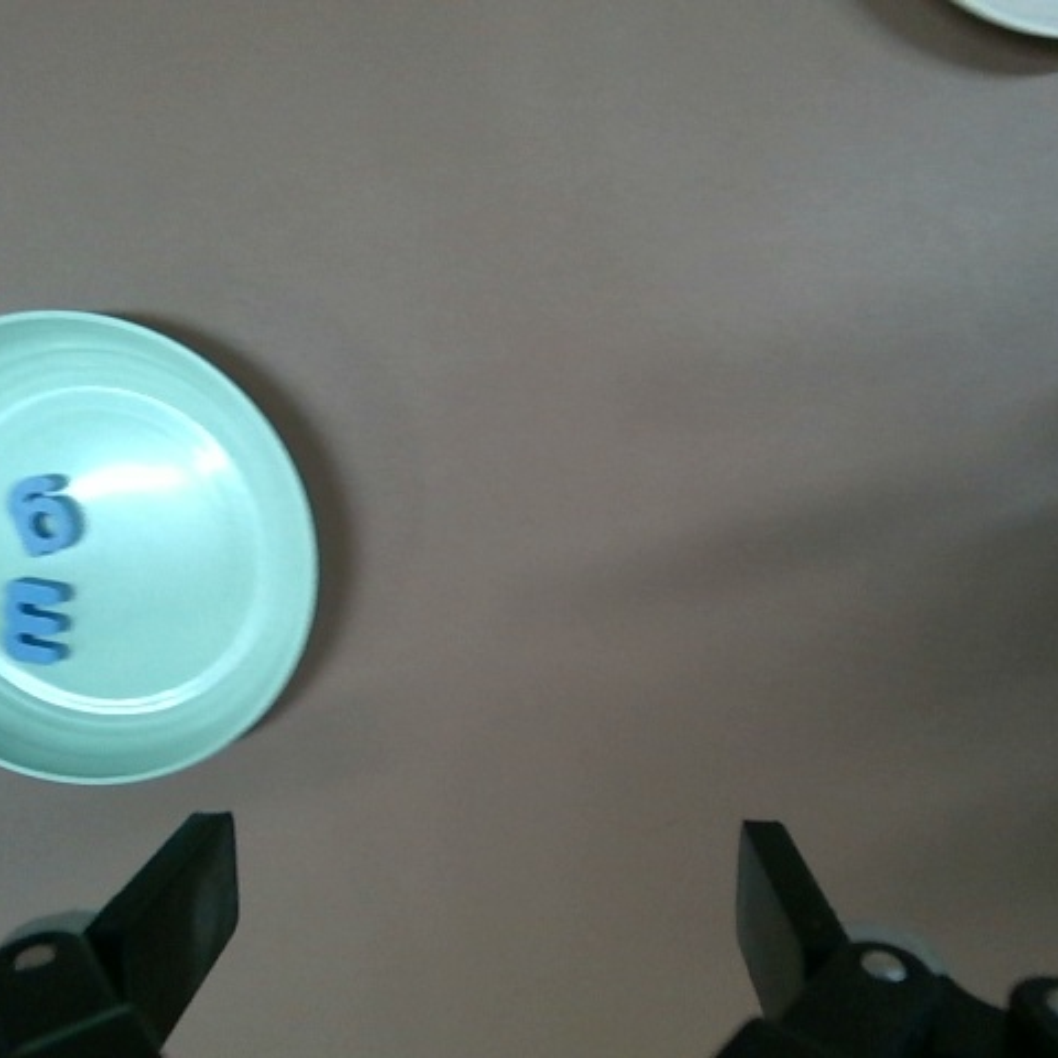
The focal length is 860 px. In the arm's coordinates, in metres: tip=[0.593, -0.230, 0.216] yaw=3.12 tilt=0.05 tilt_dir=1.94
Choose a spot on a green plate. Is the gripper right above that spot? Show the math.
Green plate: at (78, 571)
Where the gripper would land: (510, 611)
Gap right in the picture ≈ -0.189 m
Gap up in the picture ≈ 0.023 m
Picture right, in the arm's axes = (cos(yaw), sin(yaw)) = (cos(3.12), sin(3.12)) = (-1.000, 0.022)
Picture up, in the arm's axes = (-sin(yaw), cos(yaw)) = (-0.022, -1.000)
Move = gap right × picture right + gap up × picture up = -0.189 × (-1.000, 0.022) + 0.023 × (-0.022, -1.000) = (0.188, -0.027) m
Target = tip + move = (0.593, -0.230) + (0.188, -0.027) = (0.781, -0.257) m
Distance to move = √(0.188² + (-0.027)²) = 0.190 m
Lined up (within 0.02 m)? 0.190 ≥ 0.02, so no
